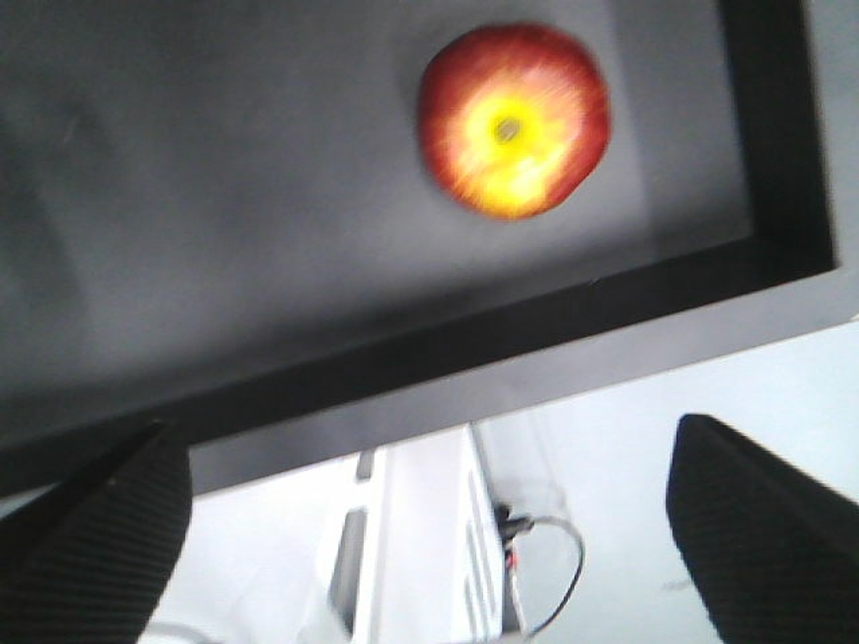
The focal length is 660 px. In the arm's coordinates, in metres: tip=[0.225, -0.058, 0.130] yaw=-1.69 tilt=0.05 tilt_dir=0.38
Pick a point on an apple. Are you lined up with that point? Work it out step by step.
Apple: at (514, 126)
Going straight down, the gripper lands at: (434, 221)
Error right in the image ≈ 0.027 m
Error up in the image ≈ 0.051 m
Image right, in the arm's axes = (cos(yaw), sin(yaw)) = (cos(-1.69), sin(-1.69)) = (-0.119, -0.993)
Image up, in the arm's axes = (-sin(yaw), cos(yaw)) = (0.993, -0.119)
Move = error right × image right + error up × image up = 0.027 × (-0.119, -0.993) + 0.051 × (0.993, -0.119) = (0.047, -0.033) m
Goal = tip + move = (0.225, -0.058) + (0.047, -0.033) = (0.272, -0.091) m
Distance to move = √(0.047² + (-0.033)²) = 0.057 m
Lined up (within 0.02 m)? 0.057 ≥ 0.02, so no
